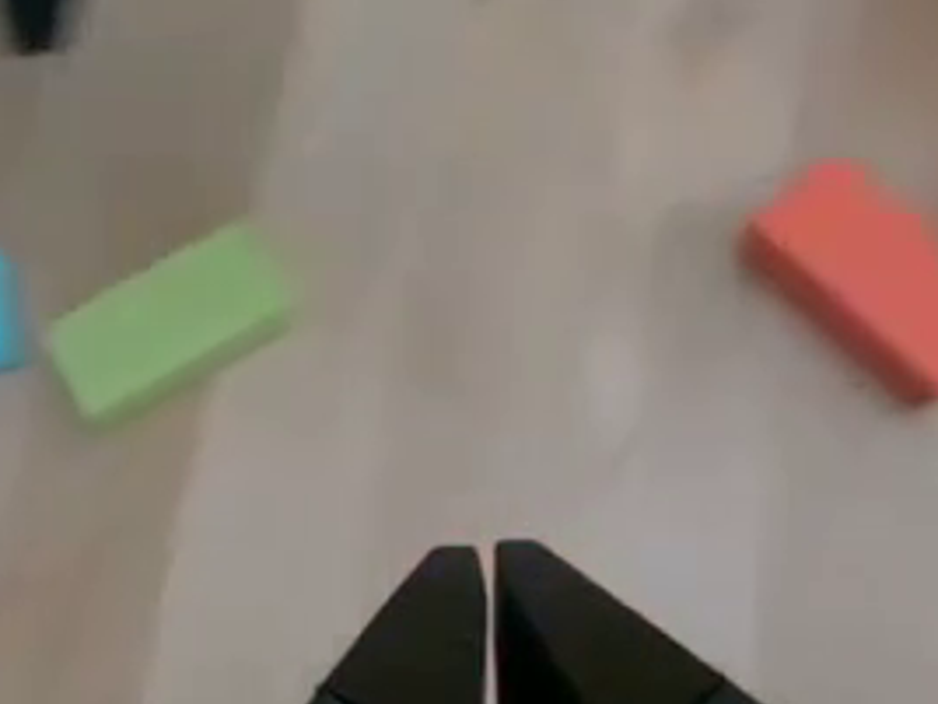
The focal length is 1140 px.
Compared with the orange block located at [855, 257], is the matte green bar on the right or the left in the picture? Left.
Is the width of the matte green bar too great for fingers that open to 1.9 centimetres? Yep.
